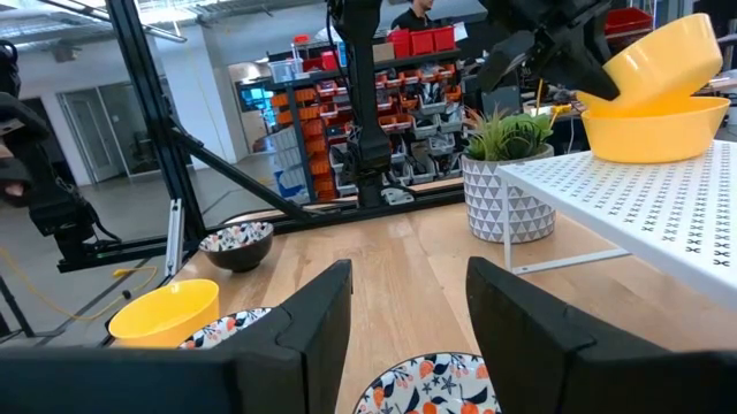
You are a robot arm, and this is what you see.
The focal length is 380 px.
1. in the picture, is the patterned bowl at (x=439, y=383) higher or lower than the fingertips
Lower.
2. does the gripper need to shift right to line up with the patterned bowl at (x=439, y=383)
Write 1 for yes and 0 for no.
1
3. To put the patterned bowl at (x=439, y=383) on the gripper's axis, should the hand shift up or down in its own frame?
Down.
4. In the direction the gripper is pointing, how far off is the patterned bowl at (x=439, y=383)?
Roughly 4.4 inches.
